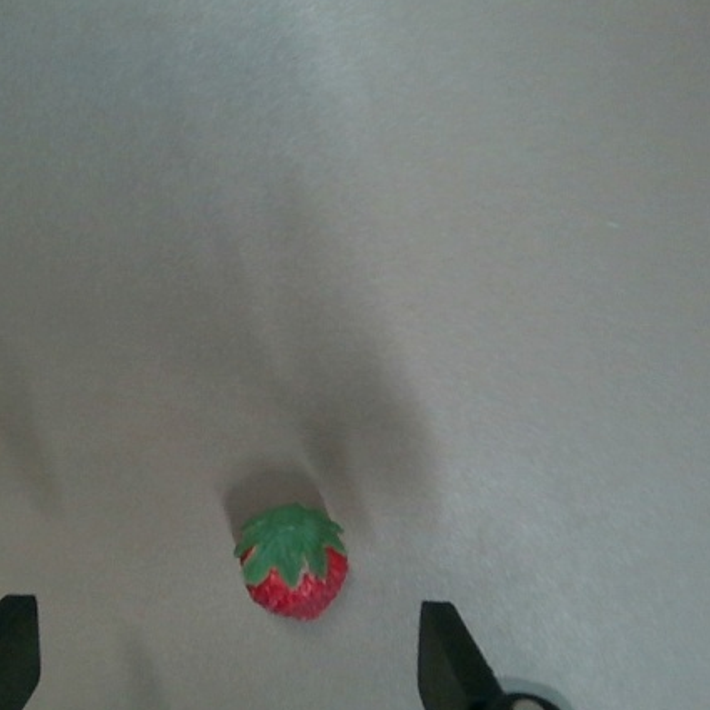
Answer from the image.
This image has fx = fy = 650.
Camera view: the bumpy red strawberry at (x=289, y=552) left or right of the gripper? Right.
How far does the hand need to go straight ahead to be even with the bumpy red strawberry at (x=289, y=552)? About 0.015 m.
